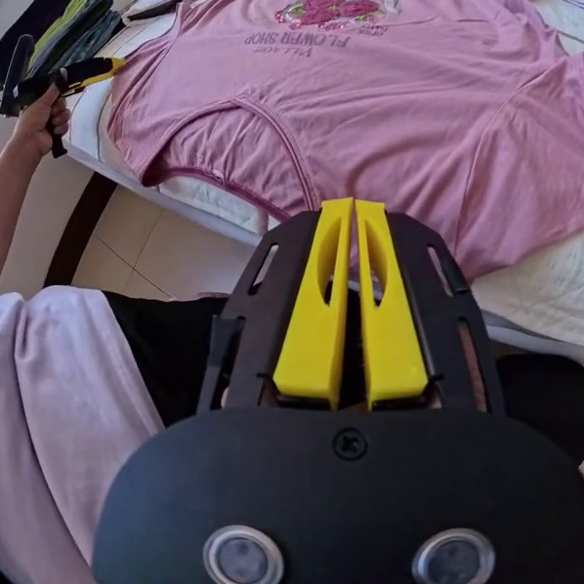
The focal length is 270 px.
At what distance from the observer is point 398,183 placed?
22.0 cm

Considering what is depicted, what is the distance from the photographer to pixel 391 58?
225 millimetres

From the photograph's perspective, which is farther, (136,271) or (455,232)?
(136,271)

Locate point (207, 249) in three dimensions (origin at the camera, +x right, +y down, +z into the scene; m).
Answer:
(-0.394, -0.183, 1.245)

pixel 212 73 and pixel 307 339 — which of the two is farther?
pixel 212 73

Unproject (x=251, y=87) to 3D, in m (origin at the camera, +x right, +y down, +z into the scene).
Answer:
(-0.064, -0.247, 0.281)

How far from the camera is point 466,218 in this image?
19.8 centimetres

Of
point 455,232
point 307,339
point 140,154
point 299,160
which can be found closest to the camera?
point 307,339

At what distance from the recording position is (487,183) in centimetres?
18.4

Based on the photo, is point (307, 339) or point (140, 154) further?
point (140, 154)

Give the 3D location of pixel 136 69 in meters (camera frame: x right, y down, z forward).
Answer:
(-0.348, -0.412, 0.397)

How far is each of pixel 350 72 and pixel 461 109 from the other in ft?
0.443

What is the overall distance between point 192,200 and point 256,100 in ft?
0.607

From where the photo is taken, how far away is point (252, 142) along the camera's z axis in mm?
281

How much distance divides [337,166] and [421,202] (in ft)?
0.292

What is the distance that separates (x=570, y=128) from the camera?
0.482 feet

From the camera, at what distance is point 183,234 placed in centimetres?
131.5

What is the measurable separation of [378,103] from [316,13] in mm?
247

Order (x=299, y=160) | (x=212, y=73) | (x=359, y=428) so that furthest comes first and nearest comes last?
(x=212, y=73) > (x=299, y=160) > (x=359, y=428)

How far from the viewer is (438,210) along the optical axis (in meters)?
0.208

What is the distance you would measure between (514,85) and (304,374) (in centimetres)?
35.5

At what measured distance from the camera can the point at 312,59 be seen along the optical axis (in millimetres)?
258

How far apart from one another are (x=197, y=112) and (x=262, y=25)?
0.646ft
